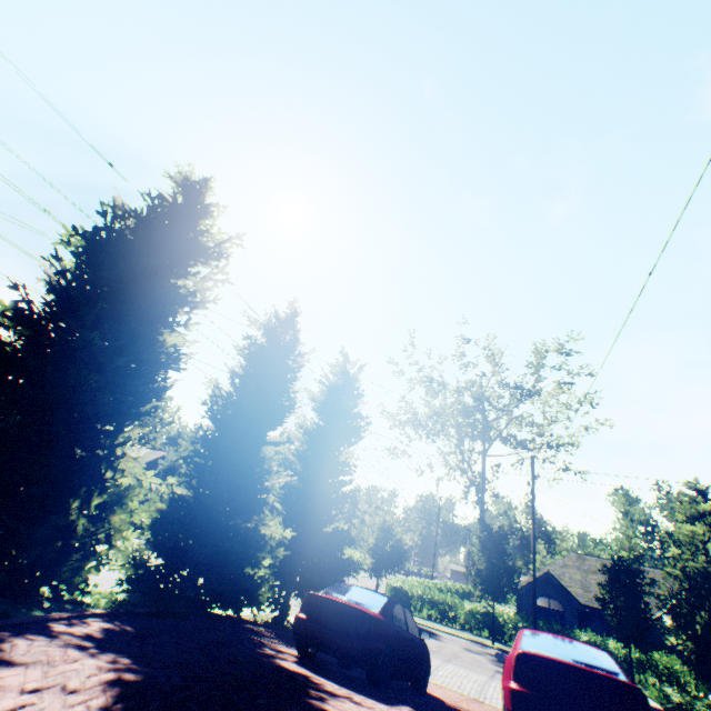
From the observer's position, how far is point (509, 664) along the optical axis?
5.49 m

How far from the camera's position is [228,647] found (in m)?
6.53

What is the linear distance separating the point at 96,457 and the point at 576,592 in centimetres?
3999

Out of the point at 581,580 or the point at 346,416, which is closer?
the point at 346,416

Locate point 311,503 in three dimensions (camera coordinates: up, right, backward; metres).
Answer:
(-6.07, -1.79, -14.54)

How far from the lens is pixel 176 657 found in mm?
5070

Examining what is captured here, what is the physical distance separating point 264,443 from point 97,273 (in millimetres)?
6773

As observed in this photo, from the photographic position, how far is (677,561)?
42.4ft

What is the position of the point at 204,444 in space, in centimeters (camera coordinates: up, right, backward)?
(-278, -469, -1107)

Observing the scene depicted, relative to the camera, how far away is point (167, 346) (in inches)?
326

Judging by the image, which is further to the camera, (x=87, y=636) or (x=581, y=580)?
(x=581, y=580)

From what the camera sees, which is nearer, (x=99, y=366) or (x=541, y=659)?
(x=541, y=659)

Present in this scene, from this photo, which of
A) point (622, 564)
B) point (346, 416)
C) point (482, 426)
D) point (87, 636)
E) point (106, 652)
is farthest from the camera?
point (482, 426)

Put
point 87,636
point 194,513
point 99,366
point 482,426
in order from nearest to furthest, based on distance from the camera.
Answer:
point 87,636, point 99,366, point 194,513, point 482,426

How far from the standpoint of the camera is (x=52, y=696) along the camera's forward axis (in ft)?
10.6

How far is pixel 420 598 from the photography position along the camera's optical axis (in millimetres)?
26828

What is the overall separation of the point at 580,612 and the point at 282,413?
34.9 meters

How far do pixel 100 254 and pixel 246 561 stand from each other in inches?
340

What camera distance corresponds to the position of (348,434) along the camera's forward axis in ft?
58.5

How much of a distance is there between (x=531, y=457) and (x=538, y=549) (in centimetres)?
5800

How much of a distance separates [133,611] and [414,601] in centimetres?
2677

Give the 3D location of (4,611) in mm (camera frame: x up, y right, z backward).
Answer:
(-3492, -4779, -4848)

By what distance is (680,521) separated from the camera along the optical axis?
2329 inches
